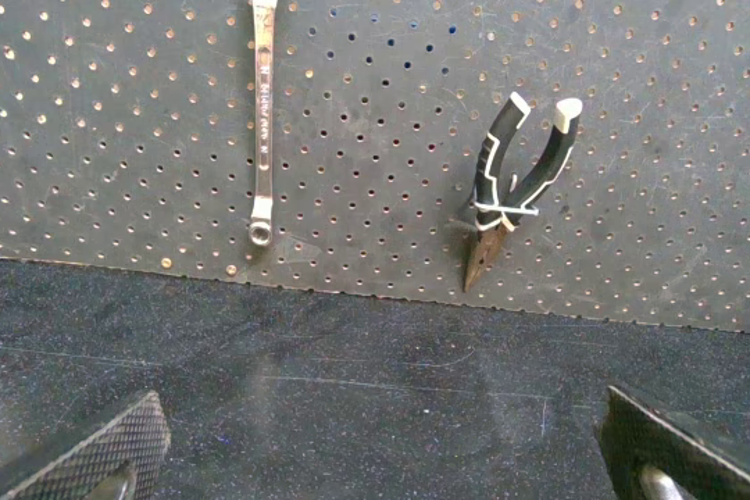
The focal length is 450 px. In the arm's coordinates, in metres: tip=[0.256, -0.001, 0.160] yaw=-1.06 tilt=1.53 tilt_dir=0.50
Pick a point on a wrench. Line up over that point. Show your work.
Wrench: pixel (260, 125)
Spot straight below the gripper: below the image
Offset right in the image ≈ -0.091 m
Offset up in the image ≈ 0.241 m
Image right, in the arm's axes = (cos(yaw), sin(yaw)) = (cos(-1.06), sin(-1.06)) = (0.489, -0.872)
Image up, in the arm's axes = (-sin(yaw), cos(yaw)) = (0.872, 0.489)
Move = offset right · image right + offset up · image up = -0.091 · (0.489, -0.872) + 0.241 · (0.872, 0.489) = (0.166, 0.197) m
Target = tip + move = (0.256, -0.001) + (0.166, 0.197) = (0.422, 0.196) m
Distance to move = √(0.166² + 0.197²) = 0.258 m
Lined up before the move (within 0.02 m)? 0.258 ≥ 0.02, so no
